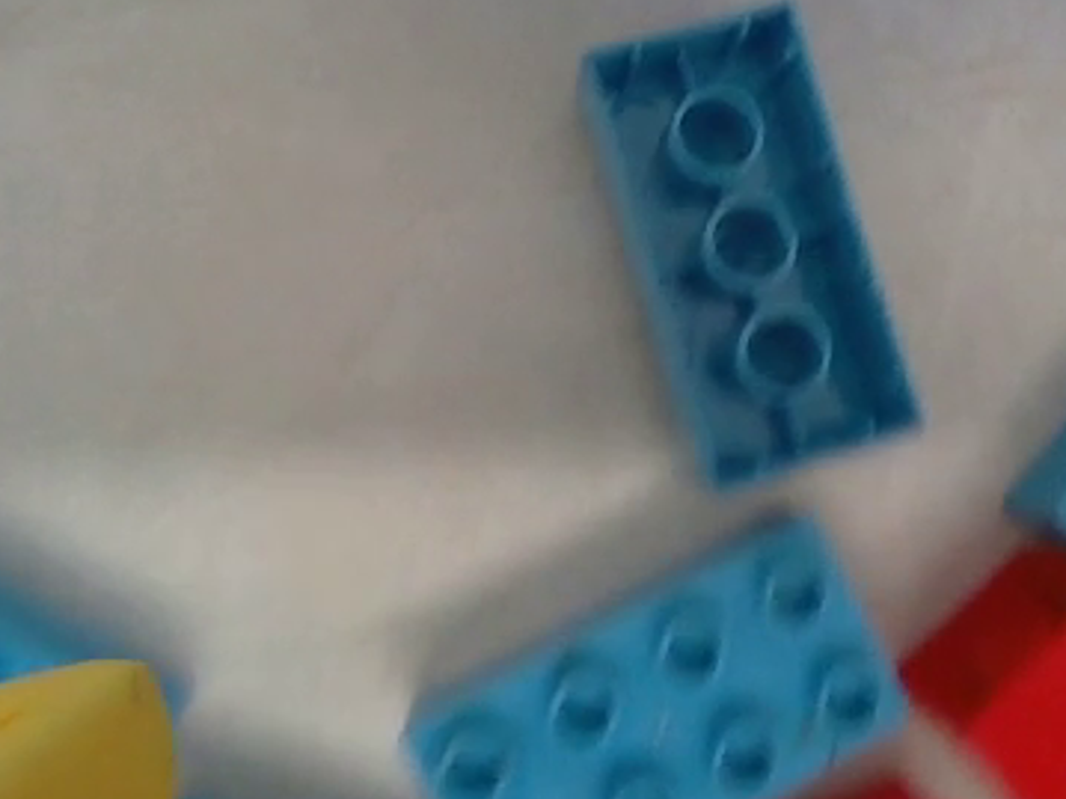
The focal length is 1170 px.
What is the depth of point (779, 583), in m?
0.160
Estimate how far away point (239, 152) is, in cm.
17.7
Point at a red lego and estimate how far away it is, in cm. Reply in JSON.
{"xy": [1049, 666], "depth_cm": 15.2}
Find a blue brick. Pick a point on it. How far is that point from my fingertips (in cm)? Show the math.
Where the fingertips would meet: at (664, 724), depth ~ 9.3 cm
Blue brick: at (779, 354), depth ~ 16.4 cm
Ahead = object depth - fingertip depth = 16.4 - 9.3 = 7.1 cm
Right of the fingertips ~ 1.7 cm
Down from the fingertips ~ -2.5 cm
Distance = sqrt(ahead**2 + right**2 + down**2) = sqrt(7.1**2 + 1.7**2 + (-2.5)**2) = 7.7 cm
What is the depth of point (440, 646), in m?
0.172
